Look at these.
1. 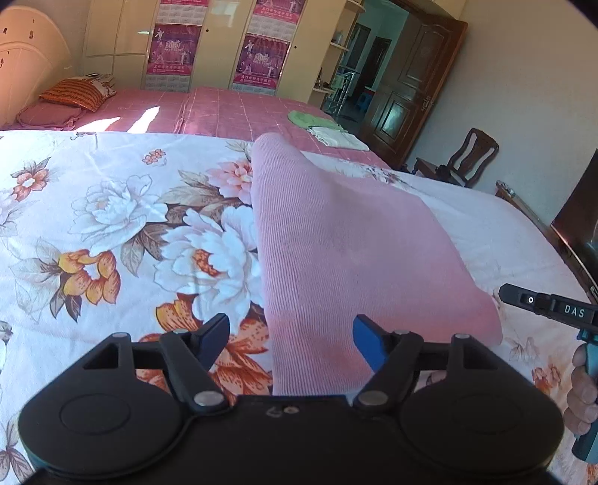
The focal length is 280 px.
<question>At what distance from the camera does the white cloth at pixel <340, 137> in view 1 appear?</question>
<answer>~51.8 in.</answer>
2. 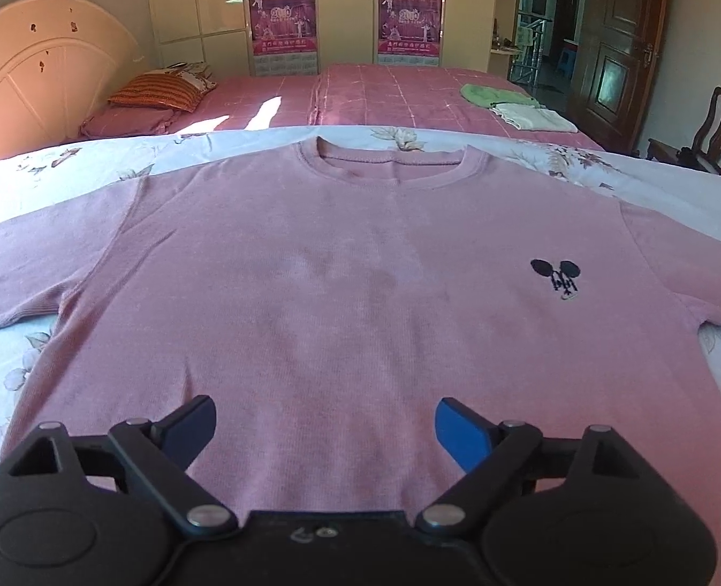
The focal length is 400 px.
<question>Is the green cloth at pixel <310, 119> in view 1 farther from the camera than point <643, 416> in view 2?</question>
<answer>Yes.</answer>
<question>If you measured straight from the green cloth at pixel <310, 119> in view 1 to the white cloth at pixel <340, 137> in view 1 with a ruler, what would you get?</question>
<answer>~8.7 in.</answer>
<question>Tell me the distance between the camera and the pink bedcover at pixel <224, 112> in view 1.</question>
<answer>~47.0 in.</answer>
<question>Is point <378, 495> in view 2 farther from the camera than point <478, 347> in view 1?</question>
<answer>Yes.</answer>
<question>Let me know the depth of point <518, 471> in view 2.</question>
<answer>~3.0 in.</answer>
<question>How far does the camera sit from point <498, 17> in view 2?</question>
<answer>~83.8 in.</answer>
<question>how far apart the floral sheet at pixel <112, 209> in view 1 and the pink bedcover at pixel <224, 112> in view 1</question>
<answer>~46.3 in.</answer>
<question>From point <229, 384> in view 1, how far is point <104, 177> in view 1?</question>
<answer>~9.8 in.</answer>
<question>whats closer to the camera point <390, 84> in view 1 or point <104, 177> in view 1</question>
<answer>Point <104, 177> in view 1.</answer>
